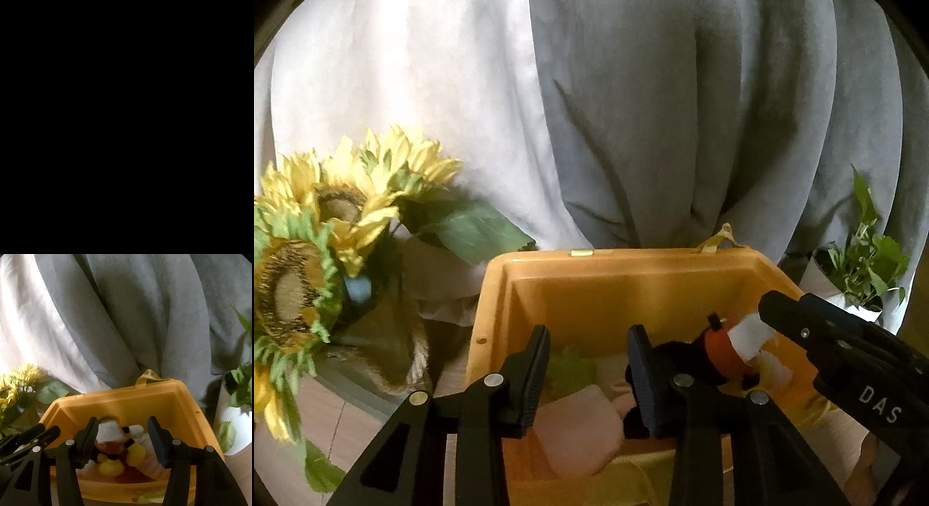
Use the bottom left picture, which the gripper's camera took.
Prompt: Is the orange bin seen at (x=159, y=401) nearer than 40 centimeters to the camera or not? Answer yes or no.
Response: yes

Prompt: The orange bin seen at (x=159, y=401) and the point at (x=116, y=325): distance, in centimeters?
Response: Approximately 16.8 centimeters.

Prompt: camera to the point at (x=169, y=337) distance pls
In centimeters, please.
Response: Maybe 18.8 centimeters.

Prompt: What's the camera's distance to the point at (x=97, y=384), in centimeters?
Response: About 34.3 centimeters from the camera.

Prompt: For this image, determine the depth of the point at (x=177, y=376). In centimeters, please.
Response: That's 23.0 centimeters.

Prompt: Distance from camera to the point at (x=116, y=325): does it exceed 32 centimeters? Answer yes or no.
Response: no

